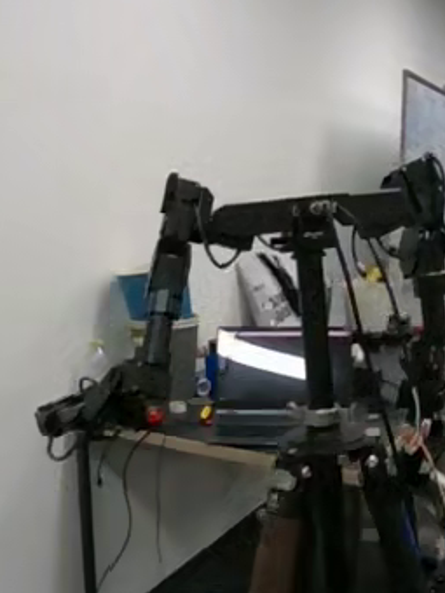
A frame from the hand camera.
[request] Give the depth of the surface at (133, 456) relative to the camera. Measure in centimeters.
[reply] about 204.4 centimeters
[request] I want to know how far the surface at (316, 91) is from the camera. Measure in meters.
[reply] about 3.076 meters
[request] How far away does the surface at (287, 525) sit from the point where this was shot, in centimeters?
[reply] about 76.7 centimeters
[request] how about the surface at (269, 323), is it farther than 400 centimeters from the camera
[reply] no
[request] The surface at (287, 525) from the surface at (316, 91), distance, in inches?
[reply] about 102.5 inches
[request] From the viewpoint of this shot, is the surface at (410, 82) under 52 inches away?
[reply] no
